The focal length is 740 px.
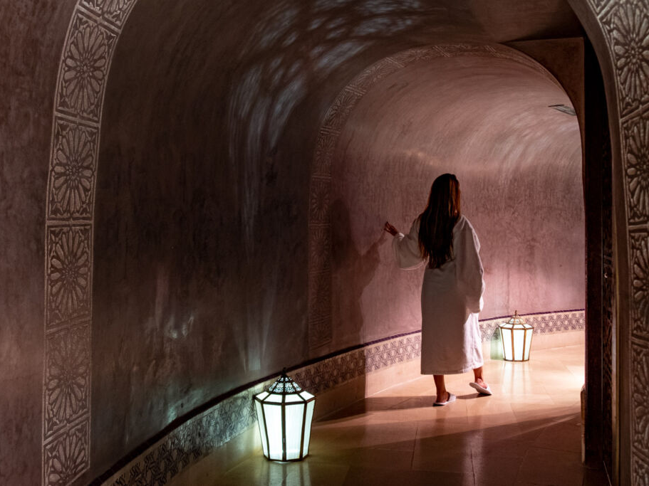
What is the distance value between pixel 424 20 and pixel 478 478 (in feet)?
9.26

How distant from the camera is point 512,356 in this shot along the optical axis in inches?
324

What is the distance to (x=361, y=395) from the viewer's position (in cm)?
633

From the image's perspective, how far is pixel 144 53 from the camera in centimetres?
312

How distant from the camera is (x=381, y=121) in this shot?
641cm

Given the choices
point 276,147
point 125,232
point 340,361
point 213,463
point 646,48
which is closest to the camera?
point 646,48

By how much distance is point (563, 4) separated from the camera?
4235mm

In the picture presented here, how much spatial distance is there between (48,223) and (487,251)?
21.9 ft

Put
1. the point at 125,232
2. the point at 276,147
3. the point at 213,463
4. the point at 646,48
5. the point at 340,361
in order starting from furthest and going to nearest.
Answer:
the point at 340,361 → the point at 276,147 → the point at 213,463 → the point at 125,232 → the point at 646,48

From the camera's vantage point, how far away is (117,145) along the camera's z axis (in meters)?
3.08

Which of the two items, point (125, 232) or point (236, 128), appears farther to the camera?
point (236, 128)

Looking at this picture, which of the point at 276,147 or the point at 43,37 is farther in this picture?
the point at 276,147

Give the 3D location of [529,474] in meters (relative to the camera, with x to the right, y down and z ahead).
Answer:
(1.19, 1.35, 4.32)

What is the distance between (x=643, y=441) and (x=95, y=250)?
2.09m

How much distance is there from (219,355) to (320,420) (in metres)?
1.55

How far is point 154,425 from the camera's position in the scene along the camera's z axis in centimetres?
358

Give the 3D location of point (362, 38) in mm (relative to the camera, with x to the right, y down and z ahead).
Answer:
(252, -1366, 4956)

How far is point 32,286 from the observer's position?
2.46 metres

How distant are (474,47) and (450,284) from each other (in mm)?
1825

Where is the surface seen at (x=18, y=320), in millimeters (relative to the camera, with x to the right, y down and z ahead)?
(-988, 251, 2388)

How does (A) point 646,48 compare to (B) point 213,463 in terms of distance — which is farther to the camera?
(B) point 213,463

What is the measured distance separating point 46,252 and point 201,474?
1.94 meters

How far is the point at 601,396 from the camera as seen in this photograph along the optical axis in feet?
14.1
